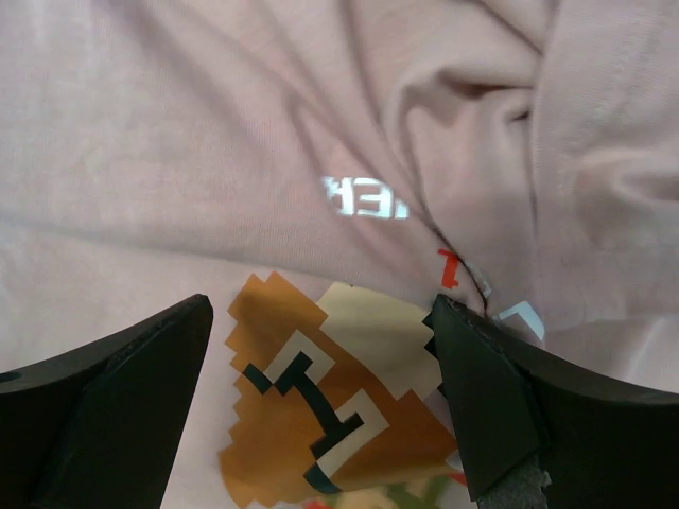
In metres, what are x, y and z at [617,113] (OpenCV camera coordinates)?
(0.077, -0.040, 0.113)

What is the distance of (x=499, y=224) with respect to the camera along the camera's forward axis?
0.13m

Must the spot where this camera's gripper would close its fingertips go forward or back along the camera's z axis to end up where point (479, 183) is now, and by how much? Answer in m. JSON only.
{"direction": "back", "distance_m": 0.023}

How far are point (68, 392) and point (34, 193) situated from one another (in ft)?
0.47

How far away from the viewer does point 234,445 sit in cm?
17.6

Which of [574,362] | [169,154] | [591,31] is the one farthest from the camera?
[169,154]

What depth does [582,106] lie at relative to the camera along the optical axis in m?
0.11

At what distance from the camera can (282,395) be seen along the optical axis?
6.48 inches

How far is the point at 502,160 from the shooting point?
123mm

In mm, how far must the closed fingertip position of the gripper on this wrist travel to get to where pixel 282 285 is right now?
18

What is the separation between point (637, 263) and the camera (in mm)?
122

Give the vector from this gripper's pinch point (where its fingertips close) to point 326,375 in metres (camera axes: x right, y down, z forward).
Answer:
(0.001, 0.027, 0.008)

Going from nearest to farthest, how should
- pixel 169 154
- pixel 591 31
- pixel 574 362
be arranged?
pixel 591 31 < pixel 574 362 < pixel 169 154

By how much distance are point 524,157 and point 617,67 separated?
0.03 m

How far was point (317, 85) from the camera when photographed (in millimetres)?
137

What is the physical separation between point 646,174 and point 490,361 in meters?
0.07

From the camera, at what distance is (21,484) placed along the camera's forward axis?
0.07 metres

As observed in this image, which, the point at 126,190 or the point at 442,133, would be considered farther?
the point at 126,190

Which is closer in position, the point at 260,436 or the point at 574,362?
the point at 574,362

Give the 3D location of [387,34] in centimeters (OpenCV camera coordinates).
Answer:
(1.5, -7.1, 12.9)

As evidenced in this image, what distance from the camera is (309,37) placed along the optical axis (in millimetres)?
134

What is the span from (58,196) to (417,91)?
153mm

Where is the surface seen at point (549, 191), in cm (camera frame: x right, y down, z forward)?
(6.2, -2.1, 12.2)

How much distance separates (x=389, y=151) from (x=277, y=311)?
0.07 meters

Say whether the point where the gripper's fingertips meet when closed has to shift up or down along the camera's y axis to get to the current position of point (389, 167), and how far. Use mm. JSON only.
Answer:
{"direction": "up", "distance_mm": 47}

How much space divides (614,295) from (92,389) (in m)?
0.14
